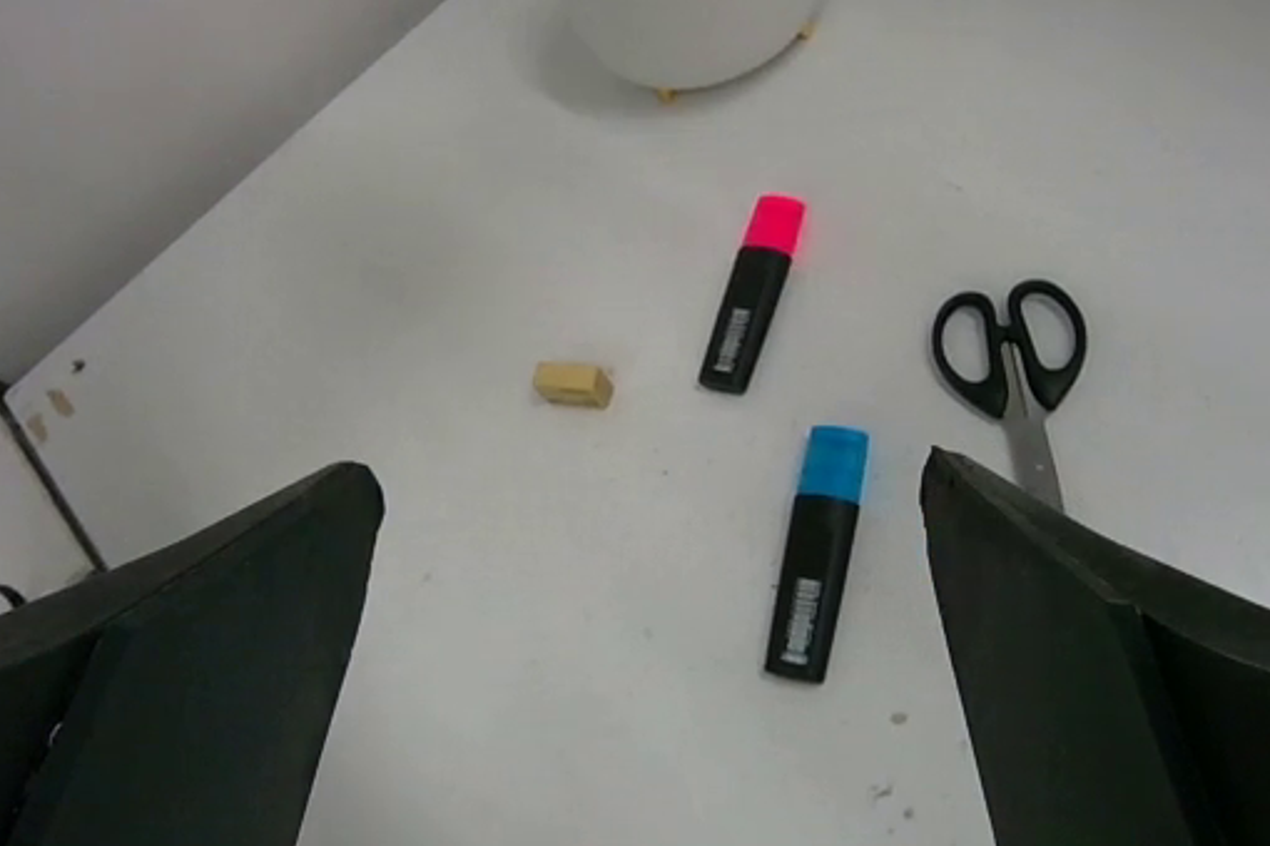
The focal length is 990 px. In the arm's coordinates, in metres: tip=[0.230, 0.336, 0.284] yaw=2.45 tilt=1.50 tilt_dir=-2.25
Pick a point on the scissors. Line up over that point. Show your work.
Scissors: at (1017, 381)
Going straight down, the gripper lands at: (875, 810)
Error right in the picture: about 0.080 m
Error up in the picture: about 0.159 m
Picture right, in the arm's axes = (cos(yaw), sin(yaw)) = (cos(2.45), sin(2.45)) = (-0.770, 0.638)
Picture up, in the arm's axes = (-sin(yaw), cos(yaw)) = (-0.638, -0.770)
Move = error right * picture right + error up * picture up = 0.080 * (-0.770, 0.638) + 0.159 * (-0.638, -0.770) = (-0.163, -0.071) m
New position = tip + move = (0.230, 0.336) + (-0.163, -0.071) = (0.067, 0.265) m
Distance to move = sqrt((-0.163)^2 + (-0.071)^2) = 0.178 m
Lined up before the move (within 0.02 m)? 0.178 >= 0.02, so no
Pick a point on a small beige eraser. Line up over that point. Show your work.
Small beige eraser: at (581, 384)
Going straight down, the gripper lands at: (875, 810)
Error right in the picture: about -0.110 m
Error up in the picture: about 0.187 m
Picture right, in the arm's axes = (cos(yaw), sin(yaw)) = (cos(2.45), sin(2.45)) = (-0.770, 0.638)
Picture up, in the arm's axes = (-sin(yaw), cos(yaw)) = (-0.638, -0.770)
Move = error right * picture right + error up * picture up = -0.110 * (-0.770, 0.638) + 0.187 * (-0.638, -0.770) = (-0.035, -0.214) m
New position = tip + move = (0.230, 0.336) + (-0.035, -0.214) = (0.195, 0.122) m
Distance to move = sqrt((-0.035)^2 + (-0.214)^2) = 0.217 m
Lined up before the move (within 0.02 m)? 0.217 >= 0.02, so no
